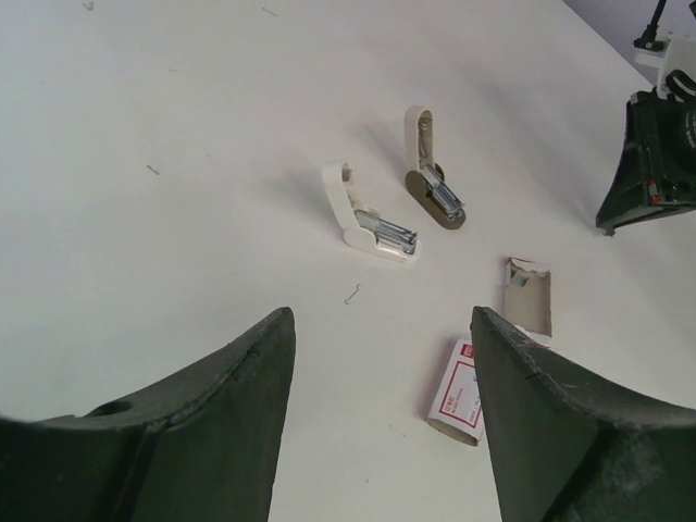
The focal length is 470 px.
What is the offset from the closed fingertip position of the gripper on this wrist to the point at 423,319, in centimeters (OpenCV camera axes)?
(4.8, 2.6, 21.0)

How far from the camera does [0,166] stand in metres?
0.362

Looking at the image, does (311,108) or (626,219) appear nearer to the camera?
(626,219)

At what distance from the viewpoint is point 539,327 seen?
1.227ft

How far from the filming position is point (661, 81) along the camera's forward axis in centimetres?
36.6

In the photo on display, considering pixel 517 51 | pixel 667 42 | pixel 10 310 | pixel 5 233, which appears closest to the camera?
pixel 10 310

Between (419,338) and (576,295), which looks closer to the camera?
(419,338)

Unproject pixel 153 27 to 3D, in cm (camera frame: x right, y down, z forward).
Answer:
(-19.3, -23.4, 48.8)

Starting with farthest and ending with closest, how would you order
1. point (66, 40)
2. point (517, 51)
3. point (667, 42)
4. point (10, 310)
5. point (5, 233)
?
point (517, 51) → point (66, 40) → point (667, 42) → point (5, 233) → point (10, 310)

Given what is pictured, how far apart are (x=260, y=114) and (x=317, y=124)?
0.174ft

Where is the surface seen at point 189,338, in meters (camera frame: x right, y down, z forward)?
(-0.103, 0.051, 0.316)

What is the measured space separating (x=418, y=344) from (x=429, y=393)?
3.7 centimetres

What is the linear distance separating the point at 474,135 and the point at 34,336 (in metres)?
0.426

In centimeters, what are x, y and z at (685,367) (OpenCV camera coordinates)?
(29.7, 9.3, 38.4)

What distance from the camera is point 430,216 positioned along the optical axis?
42.0cm

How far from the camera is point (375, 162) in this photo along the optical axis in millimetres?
446

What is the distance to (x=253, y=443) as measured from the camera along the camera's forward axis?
10.2 centimetres

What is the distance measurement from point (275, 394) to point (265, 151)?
33.4 cm

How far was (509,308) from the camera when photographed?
1.245ft

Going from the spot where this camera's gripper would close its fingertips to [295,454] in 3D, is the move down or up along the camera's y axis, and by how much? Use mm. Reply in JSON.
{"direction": "down", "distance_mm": 99}

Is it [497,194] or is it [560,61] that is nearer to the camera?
[497,194]

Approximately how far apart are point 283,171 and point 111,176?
5.20 inches

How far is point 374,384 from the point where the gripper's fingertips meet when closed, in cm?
18.6

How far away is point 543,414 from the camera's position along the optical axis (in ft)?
0.257

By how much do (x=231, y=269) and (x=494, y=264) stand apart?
0.724 feet

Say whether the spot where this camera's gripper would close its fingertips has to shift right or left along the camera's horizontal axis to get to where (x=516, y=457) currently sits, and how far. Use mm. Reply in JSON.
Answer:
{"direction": "right", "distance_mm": 24}

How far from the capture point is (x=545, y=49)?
649 mm
